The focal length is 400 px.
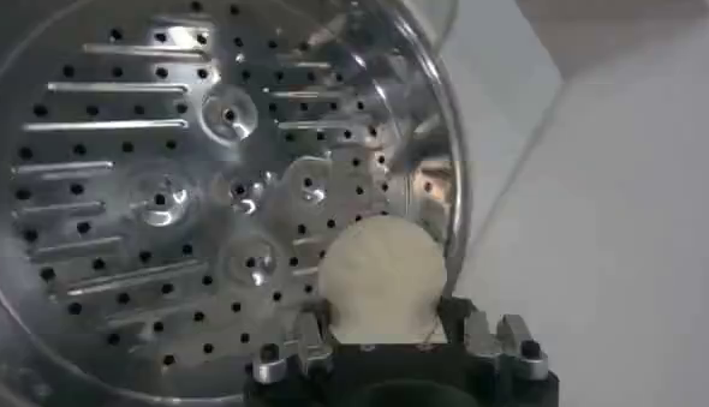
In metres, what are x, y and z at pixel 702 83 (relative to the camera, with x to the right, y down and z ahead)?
(0.426, -0.147, 0.471)

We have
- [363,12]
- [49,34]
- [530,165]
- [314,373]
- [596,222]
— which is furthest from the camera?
[530,165]

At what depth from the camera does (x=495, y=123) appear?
0.600 meters

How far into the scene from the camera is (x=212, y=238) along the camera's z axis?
27.5 cm

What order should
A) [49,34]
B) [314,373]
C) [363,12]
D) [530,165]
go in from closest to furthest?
[314,373], [49,34], [363,12], [530,165]

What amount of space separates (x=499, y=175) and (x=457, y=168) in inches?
13.52

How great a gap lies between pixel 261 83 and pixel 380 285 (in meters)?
0.184

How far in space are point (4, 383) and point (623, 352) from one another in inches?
16.51

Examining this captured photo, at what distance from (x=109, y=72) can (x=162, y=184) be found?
7.4 cm

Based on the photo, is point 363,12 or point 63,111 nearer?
point 63,111

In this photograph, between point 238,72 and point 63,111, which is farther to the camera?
point 238,72

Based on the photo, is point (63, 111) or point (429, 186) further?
point (429, 186)

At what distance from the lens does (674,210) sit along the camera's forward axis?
38.5 centimetres

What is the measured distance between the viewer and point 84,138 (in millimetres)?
244

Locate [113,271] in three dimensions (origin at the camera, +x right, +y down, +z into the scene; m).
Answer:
(-0.149, 0.042, 0.249)

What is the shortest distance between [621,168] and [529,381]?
1.478 ft

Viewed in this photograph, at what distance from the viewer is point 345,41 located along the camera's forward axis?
1.033 ft

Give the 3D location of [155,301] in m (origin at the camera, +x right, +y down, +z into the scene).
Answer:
(-0.128, 0.064, 0.259)

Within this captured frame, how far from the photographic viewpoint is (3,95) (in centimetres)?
22.6

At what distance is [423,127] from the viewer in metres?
0.309

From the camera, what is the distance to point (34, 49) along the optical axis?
0.234 metres

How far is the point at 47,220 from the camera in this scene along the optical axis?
234mm

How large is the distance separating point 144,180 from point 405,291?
18.2 centimetres
